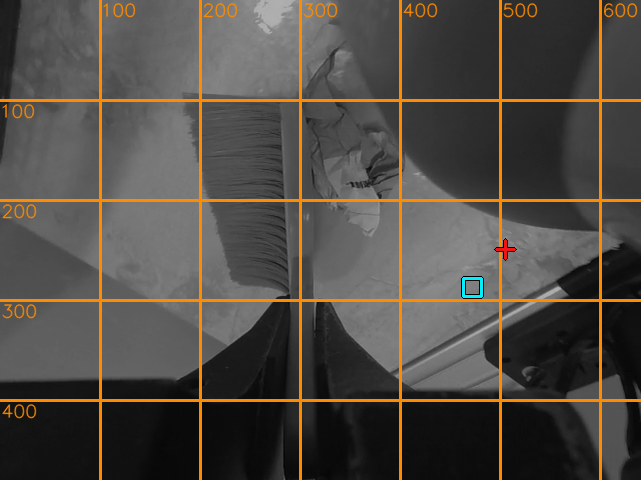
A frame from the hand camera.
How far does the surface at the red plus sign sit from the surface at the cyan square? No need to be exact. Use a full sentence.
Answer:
As the crow flies, the surface at the cyan square to the surface at the red plus sign is 3 cm.
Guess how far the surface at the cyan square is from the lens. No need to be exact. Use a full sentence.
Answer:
The depth of the surface at the cyan square is 24 cm.
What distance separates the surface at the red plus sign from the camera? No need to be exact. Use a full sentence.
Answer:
The surface at the red plus sign has a depth from the camera of 22 cm.
